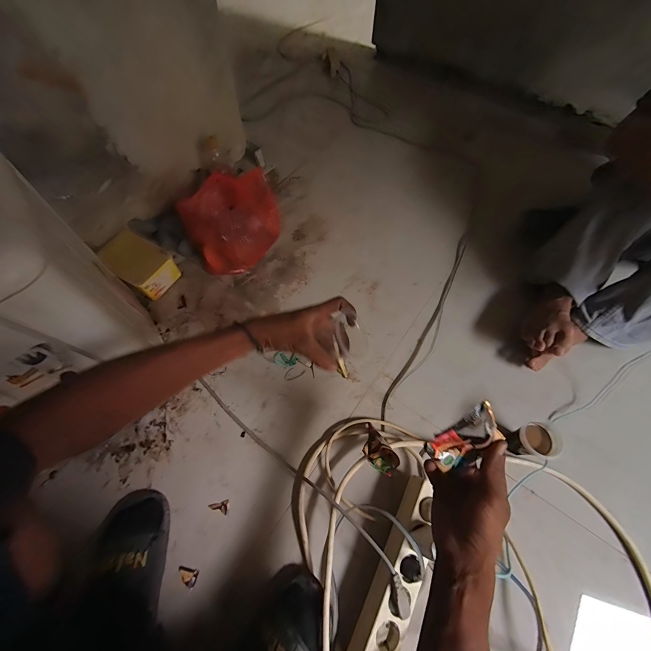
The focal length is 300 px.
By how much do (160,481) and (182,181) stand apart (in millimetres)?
732

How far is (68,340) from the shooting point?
402 millimetres

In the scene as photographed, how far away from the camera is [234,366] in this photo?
26.55 inches

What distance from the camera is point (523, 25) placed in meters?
1.125

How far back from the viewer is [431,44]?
1.318 m

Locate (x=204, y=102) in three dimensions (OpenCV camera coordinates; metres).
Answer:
(-0.298, -0.547, 0.735)

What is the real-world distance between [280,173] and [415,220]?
1.549 ft

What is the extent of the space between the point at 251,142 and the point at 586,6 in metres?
1.210

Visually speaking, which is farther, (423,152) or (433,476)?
(423,152)

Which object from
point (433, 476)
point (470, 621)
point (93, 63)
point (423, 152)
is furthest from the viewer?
point (423, 152)

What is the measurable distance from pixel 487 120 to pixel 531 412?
3.451 ft

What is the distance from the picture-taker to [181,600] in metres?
0.481

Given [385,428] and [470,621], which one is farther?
[385,428]

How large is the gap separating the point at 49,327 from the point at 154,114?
1.837 feet

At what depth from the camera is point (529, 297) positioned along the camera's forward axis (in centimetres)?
71.4

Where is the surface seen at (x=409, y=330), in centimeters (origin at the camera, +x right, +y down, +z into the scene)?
(20.6, 1.1, 73.0)

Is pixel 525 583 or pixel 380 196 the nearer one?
pixel 525 583

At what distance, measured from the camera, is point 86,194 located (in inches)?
25.60

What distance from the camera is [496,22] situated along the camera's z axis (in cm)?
116.9

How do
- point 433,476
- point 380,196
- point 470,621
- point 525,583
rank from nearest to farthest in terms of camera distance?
point 470,621 < point 433,476 < point 525,583 < point 380,196

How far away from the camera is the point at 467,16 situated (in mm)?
1206

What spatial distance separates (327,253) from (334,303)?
0.447 meters

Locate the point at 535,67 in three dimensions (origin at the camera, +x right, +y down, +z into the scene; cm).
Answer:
(81.6, -100.3, 116.4)
